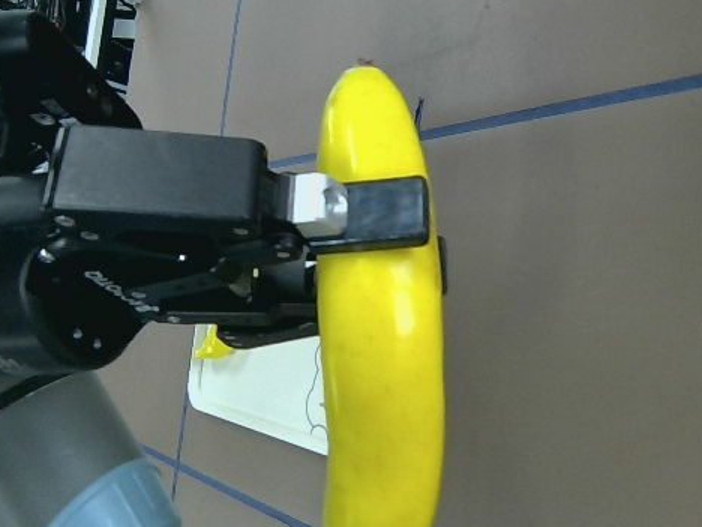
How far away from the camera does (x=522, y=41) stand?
0.582 metres

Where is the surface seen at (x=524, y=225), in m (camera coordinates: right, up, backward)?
(0.140, 0.030, -0.555)

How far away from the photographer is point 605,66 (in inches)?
20.31

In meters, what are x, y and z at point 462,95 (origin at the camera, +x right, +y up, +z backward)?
(0.102, 0.154, -0.630)

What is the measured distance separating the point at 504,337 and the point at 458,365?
0.055m

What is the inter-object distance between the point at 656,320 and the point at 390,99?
302mm

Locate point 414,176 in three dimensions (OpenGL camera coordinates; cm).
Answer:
(2.0, 2.8, -22.1)

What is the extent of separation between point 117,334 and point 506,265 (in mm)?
370

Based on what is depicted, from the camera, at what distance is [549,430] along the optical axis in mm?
512

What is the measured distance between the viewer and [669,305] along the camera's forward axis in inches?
17.86

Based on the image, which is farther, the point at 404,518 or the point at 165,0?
the point at 165,0

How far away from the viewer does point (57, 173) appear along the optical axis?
21.0 centimetres

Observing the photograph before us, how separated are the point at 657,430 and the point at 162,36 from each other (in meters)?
1.065

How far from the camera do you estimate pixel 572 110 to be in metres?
0.534

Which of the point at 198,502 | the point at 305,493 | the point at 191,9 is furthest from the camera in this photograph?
the point at 191,9

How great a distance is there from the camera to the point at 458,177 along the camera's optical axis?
61.9 centimetres

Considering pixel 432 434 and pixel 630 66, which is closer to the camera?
pixel 432 434

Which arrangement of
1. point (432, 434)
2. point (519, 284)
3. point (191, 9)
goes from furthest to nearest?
point (191, 9)
point (519, 284)
point (432, 434)

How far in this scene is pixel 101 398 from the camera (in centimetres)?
34.1

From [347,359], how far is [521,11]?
0.463 metres

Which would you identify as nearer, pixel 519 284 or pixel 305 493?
pixel 519 284

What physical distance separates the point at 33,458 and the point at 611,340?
36.7 cm

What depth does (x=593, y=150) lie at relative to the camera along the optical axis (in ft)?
1.687
